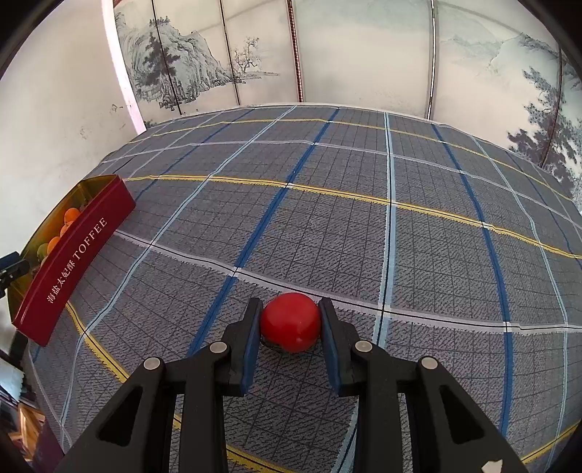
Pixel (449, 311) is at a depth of 117 millimetres.
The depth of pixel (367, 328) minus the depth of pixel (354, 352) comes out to 45 millimetres.
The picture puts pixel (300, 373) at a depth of 108 millimetres.
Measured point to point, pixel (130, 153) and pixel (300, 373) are 602 millimetres apart.
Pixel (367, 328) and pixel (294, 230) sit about 94 millimetres from each other.
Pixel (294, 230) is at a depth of 179 millimetres.
